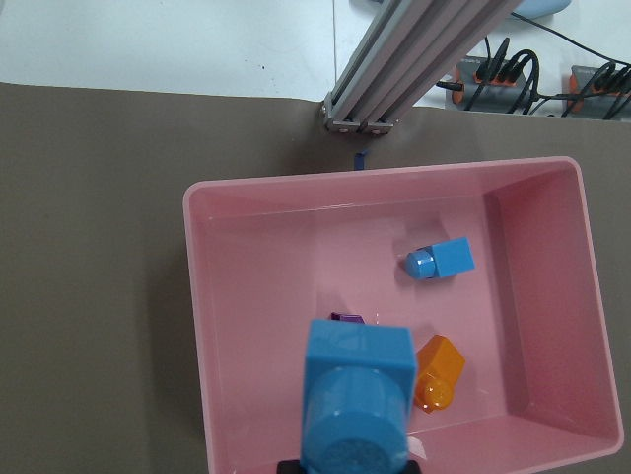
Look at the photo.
<question>Because of the orange block at column 441, row 362, which side of the frame is the risky lane, left or right? Return JSON.</question>
<answer>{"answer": "right"}</answer>
<question>If a gradient fades the image to black at its top edge, which of the orange block at column 441, row 362 or the small blue block at column 446, row 259 would be dimmed more? Return JSON.</question>
<answer>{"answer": "the small blue block"}</answer>
